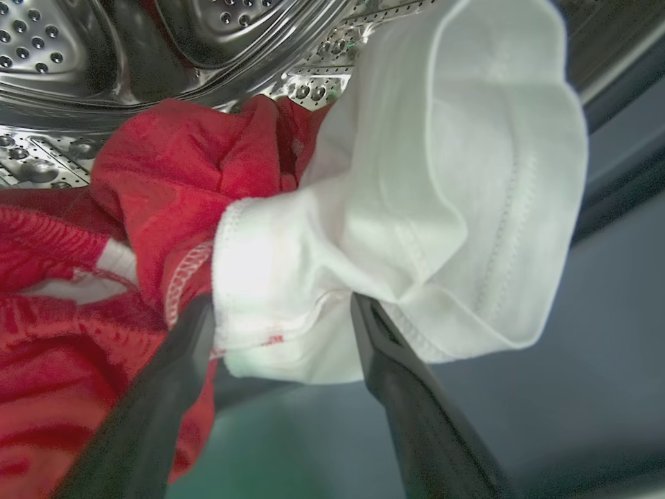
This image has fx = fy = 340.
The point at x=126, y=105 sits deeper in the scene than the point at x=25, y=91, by 51 millimeters.
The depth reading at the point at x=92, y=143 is 258 millimeters.
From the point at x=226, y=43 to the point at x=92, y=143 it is 141 millimeters.
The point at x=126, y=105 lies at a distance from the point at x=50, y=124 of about 64 millimeters.
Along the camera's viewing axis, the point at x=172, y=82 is 281 millimeters out.
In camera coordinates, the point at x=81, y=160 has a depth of 249 millimeters.
